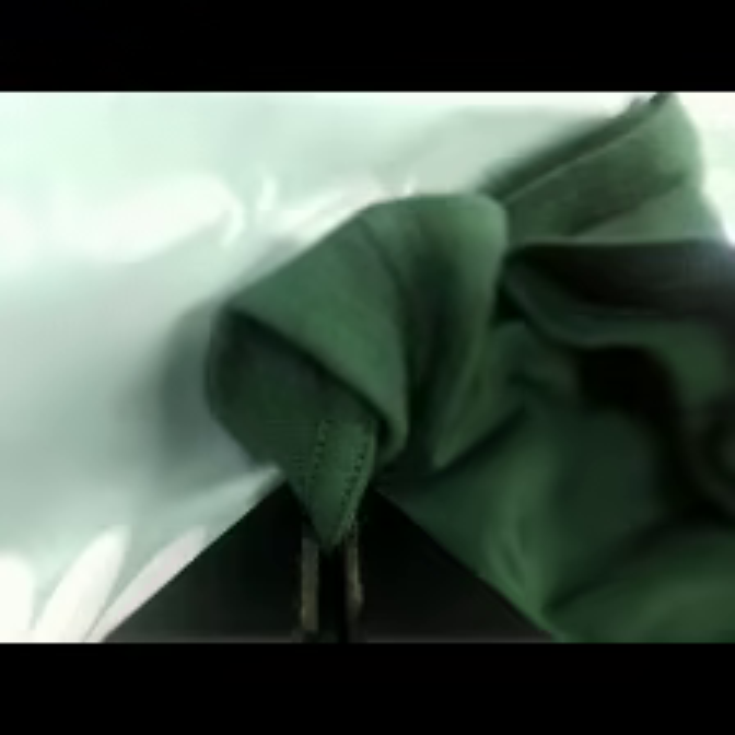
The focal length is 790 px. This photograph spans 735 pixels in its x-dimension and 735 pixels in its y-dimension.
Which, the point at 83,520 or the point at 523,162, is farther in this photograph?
the point at 523,162

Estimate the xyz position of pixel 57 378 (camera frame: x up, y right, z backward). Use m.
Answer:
(0.000, -0.045, -0.124)

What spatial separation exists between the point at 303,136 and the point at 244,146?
13mm

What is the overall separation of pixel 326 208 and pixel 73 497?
2.74 inches

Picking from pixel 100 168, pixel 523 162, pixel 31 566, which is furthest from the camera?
pixel 523 162

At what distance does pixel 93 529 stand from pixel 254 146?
7.6 cm

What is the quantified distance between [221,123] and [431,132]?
0.172 feet

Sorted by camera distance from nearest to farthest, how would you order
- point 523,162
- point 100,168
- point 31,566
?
point 100,168, point 31,566, point 523,162

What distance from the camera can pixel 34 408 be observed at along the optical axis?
12.4 centimetres

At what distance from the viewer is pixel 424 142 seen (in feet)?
0.516

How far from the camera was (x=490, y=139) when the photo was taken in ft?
0.565

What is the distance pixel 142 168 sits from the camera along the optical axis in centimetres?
11.5

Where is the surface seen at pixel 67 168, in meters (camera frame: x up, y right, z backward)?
(0.029, -0.037, -0.107)

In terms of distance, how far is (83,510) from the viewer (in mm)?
143

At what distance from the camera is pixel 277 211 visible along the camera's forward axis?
0.139m

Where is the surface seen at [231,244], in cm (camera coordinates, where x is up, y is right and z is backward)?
(2.3, -1.9, -13.5)

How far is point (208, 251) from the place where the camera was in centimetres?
13.2

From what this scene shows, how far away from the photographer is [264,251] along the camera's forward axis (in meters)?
0.142

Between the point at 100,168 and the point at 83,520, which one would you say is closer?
the point at 100,168

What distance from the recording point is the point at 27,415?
124 millimetres

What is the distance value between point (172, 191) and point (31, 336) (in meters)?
0.030

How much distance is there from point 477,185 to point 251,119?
0.226ft

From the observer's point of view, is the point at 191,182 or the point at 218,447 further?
the point at 218,447
